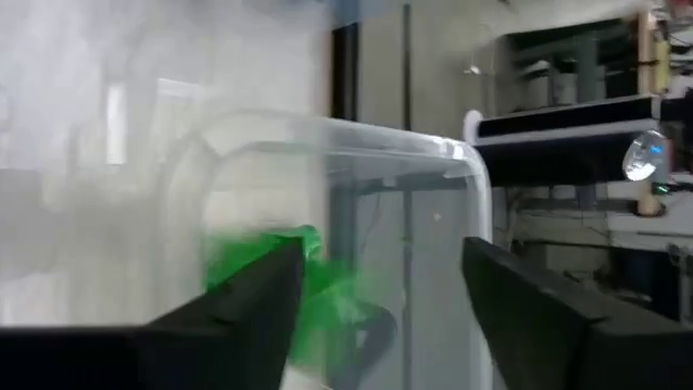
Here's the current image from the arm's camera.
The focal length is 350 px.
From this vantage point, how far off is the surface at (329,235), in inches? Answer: 12.8
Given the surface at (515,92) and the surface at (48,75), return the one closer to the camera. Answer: surface at (48,75)
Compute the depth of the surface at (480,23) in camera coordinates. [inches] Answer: 96.6
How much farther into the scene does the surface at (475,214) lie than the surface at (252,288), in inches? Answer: 5.5
